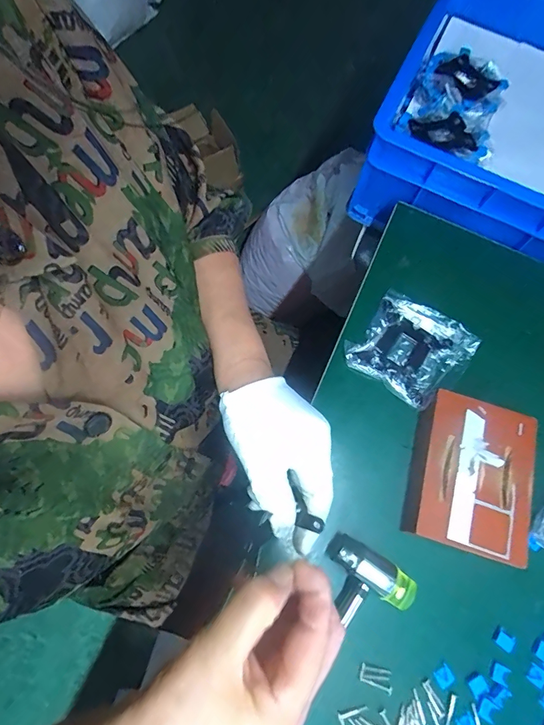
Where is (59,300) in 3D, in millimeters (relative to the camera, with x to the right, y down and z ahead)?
(-113, -33, 205)

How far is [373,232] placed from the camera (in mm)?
584

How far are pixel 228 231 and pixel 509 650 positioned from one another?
1.535ft

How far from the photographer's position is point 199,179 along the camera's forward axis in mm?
362

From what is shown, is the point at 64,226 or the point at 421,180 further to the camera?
the point at 421,180

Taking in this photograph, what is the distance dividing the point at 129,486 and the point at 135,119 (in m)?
0.24

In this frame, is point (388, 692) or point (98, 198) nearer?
point (98, 198)

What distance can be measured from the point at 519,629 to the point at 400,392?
232 millimetres

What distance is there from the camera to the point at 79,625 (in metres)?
0.94

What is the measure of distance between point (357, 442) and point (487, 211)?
1.070ft

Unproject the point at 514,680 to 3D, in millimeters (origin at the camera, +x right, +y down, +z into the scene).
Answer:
(207, 271, 330)

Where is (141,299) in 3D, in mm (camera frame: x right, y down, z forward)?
(-83, -40, 247)

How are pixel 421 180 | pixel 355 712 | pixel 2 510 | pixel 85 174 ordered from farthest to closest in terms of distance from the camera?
1. pixel 421 180
2. pixel 355 712
3. pixel 85 174
4. pixel 2 510

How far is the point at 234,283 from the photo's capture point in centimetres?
38.4

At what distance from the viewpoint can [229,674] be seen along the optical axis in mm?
198

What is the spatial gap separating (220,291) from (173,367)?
107 millimetres

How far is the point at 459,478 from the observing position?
0.36 metres

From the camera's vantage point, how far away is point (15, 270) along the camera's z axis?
0.17 m

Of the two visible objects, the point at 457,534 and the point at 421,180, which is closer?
the point at 457,534

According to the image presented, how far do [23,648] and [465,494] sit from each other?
3.671 feet

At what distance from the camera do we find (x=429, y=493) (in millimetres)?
346

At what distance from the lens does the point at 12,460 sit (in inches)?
7.90

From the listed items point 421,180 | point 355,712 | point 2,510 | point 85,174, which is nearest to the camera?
point 2,510
